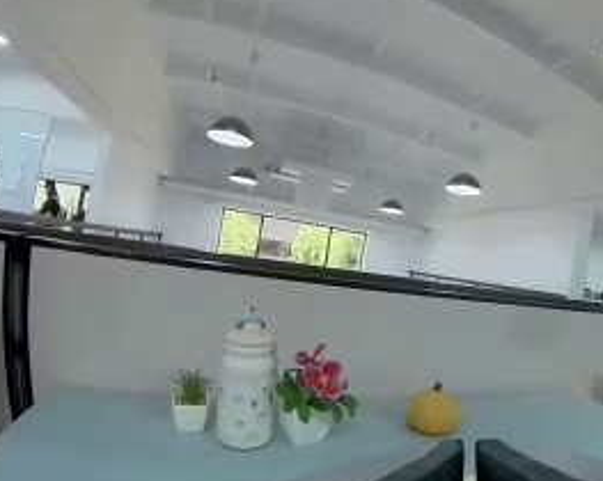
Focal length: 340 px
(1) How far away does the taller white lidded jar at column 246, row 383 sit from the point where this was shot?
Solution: 48.2 cm
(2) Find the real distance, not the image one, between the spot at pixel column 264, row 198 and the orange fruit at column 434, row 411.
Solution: 594.3 cm
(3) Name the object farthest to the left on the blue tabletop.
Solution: A small potted green plant
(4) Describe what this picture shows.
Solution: A light blue tabletop holds two small potted plants, a white lidded jar and a small orange pumpkin, with a bright, high-ceilinged room with hanging lamps behind it and dark gripper fingers at the bottom edge.
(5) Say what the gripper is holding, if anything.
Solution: Nothing
